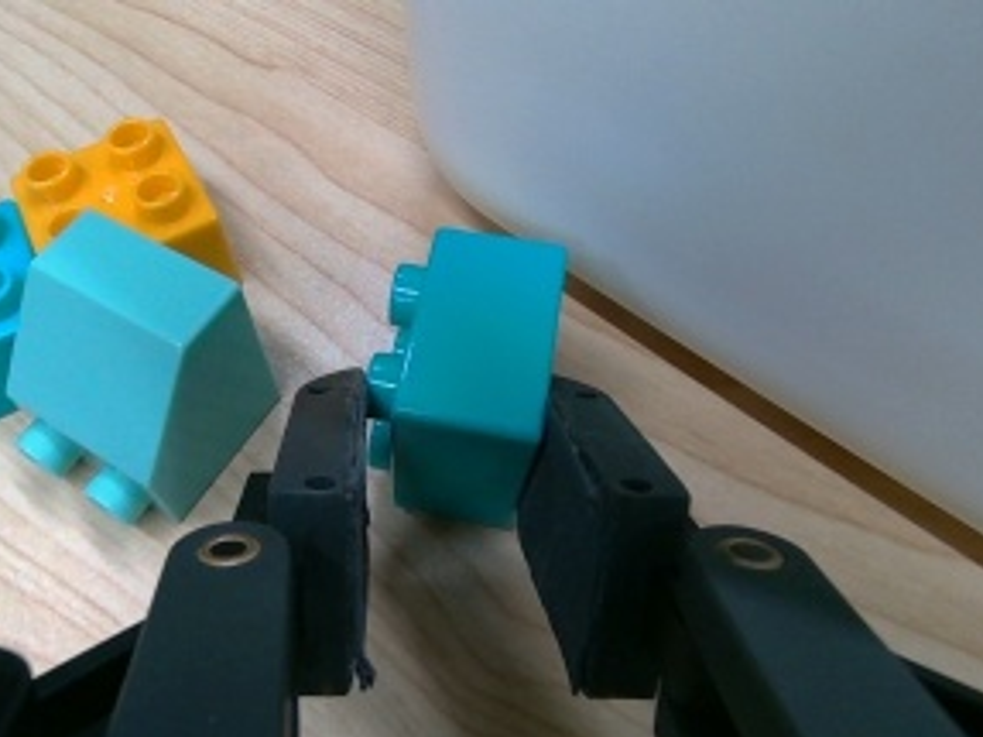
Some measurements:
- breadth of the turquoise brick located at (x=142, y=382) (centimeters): 4
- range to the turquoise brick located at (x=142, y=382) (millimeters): 105
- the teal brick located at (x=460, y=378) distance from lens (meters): 0.09
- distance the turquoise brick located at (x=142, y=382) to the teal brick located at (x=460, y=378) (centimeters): 5
